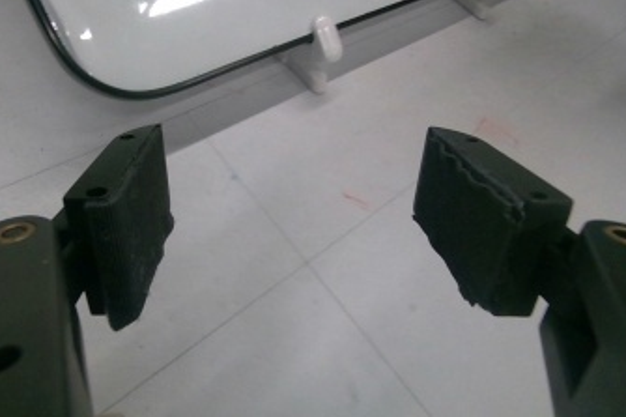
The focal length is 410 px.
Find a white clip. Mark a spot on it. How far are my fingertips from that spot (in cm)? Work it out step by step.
Where the fingertips would meet: pixel (287, 175), depth ≈ 10.8 cm
White clip: pixel (309, 58), depth ≈ 20.7 cm
Forward = object depth - fingertip depth = 20.7 - 10.8 = 9.9 cm
Right of the fingertips ≈ 1.6 cm
Down from the fingertips ≈ -6.4 cm
Distance = sqrt(forward^2 + right^2 + down^2) = sqrt(9.9^2 + 1.6^2 + (-6.4)^2) = 11.9 cm
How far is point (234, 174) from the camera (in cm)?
18.2
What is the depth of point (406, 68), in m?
0.25
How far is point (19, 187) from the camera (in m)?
0.16
